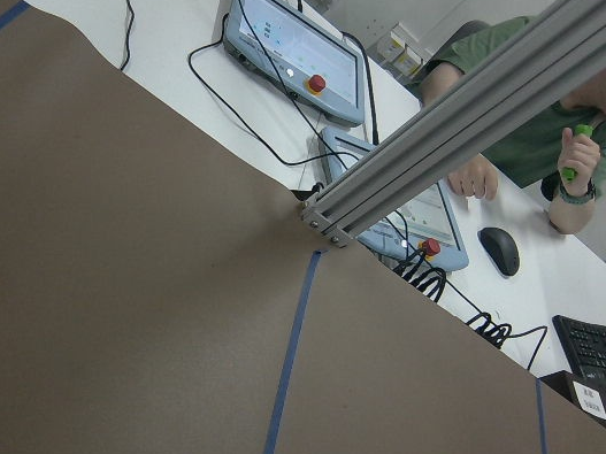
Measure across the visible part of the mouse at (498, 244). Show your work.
True span ≈ 10.2 cm
Edges: (488, 228), (517, 271)
Span in pixels = √((517 - 488)² + (271 - 228)²) = 52 px
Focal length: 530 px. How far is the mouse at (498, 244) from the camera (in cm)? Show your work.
Depth = focal length × true span / span in pixels = 530 × 10.2 / 52 = 104.0 cm
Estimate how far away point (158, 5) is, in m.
0.84
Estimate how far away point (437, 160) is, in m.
0.51
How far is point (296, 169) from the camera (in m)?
0.84
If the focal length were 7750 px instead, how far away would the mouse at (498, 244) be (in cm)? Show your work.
Depth = focal length × true span / span in pixels = 7750 × 10.2 / 52 = 1520.2 cm
